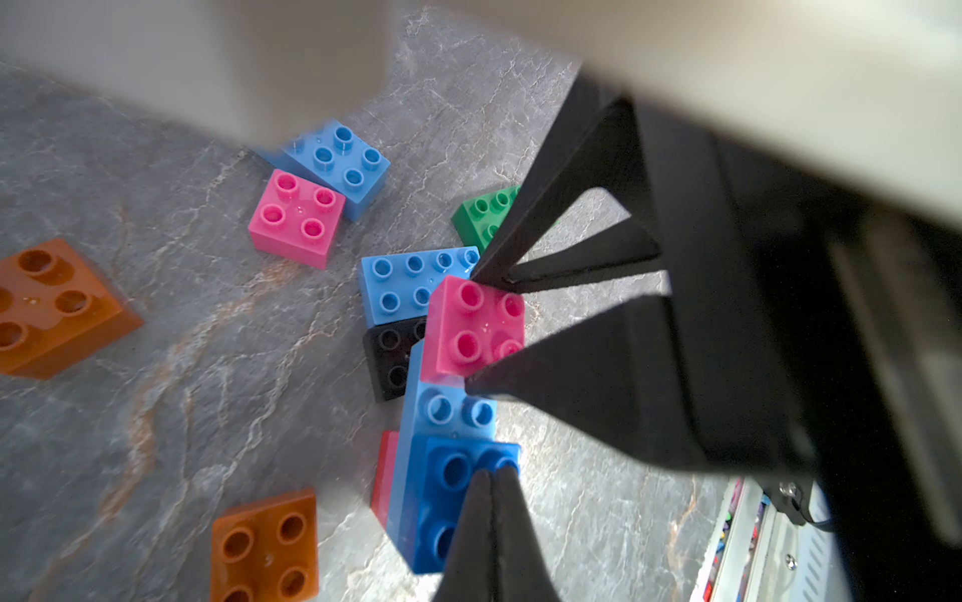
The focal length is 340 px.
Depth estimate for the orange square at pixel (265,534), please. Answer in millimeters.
120 mm from the camera.
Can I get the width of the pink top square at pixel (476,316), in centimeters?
Close to 3.2 cm.
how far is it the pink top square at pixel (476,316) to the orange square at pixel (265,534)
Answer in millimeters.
About 105 mm.
